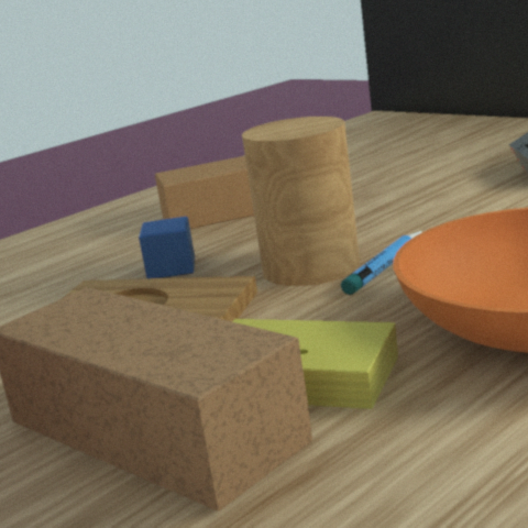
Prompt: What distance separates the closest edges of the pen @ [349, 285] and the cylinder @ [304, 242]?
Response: around 10 mm

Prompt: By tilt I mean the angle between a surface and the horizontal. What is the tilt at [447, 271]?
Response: around 47 degrees

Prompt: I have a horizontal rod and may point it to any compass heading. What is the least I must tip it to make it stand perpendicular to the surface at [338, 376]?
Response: around 2 degrees

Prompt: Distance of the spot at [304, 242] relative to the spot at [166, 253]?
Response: around 97 mm

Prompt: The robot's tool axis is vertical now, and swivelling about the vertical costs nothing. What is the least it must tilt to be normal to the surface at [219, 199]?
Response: around 90 degrees

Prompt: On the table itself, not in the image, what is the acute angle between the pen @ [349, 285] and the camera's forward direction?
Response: around 38 degrees

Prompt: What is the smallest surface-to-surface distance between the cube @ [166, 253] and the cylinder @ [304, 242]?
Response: around 45 mm

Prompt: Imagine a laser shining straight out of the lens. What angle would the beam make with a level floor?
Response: around 20 degrees

